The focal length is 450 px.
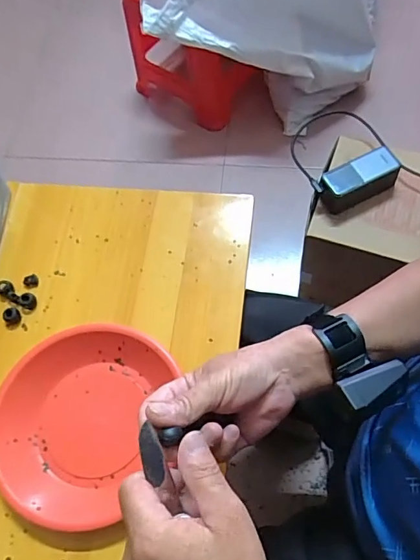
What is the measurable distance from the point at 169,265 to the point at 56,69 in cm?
125.0

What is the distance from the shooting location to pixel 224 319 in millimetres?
509

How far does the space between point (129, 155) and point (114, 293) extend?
2.503 ft

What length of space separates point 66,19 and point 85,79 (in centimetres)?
16.4

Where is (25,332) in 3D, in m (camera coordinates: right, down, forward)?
(-0.202, 0.062, 0.530)

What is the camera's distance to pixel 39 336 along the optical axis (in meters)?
0.527

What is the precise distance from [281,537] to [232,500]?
262 millimetres

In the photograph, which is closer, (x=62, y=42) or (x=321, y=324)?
(x=321, y=324)

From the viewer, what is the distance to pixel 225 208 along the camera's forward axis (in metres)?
0.561

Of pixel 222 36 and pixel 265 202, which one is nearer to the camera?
pixel 222 36

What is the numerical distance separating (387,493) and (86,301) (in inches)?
14.98

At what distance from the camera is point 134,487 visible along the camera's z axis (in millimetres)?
290

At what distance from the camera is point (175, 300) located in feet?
1.715

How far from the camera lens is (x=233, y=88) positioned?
1.120m

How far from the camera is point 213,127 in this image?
1.245 m

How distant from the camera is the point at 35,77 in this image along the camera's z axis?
59.57 inches

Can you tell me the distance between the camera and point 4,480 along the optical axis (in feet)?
1.450

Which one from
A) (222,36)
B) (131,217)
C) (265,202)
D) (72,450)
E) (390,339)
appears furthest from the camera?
(265,202)

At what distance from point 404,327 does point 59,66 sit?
1.494m

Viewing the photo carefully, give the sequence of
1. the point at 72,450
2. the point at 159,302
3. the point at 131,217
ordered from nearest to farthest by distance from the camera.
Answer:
the point at 72,450, the point at 159,302, the point at 131,217

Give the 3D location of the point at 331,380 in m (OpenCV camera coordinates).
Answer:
(0.105, 0.088, 0.371)

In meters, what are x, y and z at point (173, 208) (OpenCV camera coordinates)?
(-0.041, -0.085, 0.573)
